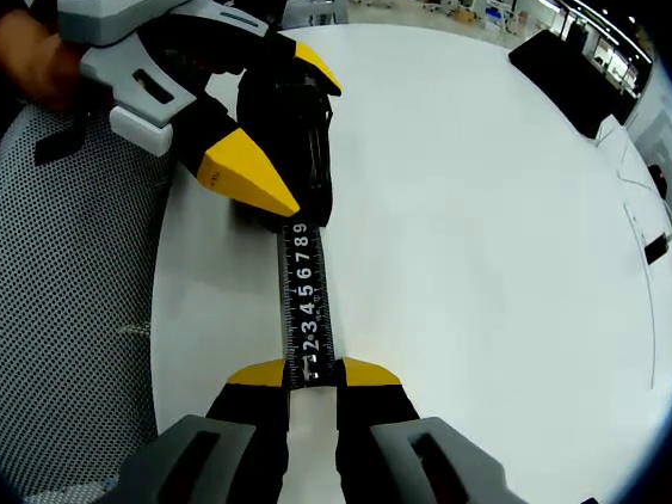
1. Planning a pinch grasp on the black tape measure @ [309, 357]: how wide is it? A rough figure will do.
About 2 cm
